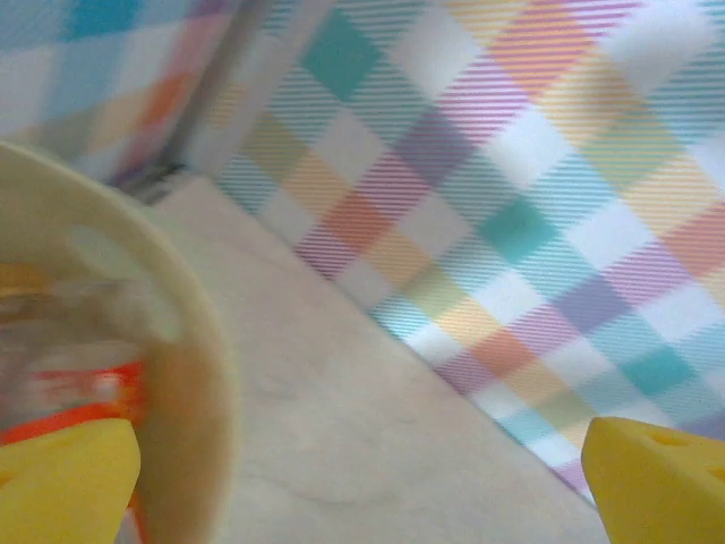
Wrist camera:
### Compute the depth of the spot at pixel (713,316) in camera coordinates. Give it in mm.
Approximately 647 mm.

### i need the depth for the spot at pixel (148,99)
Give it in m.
Approximately 0.551 m.

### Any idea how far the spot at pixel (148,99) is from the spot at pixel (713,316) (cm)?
That's roughly 83.8 cm.

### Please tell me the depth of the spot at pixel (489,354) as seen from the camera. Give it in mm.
796 mm.

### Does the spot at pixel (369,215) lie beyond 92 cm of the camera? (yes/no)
no

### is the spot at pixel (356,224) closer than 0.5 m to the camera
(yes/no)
no

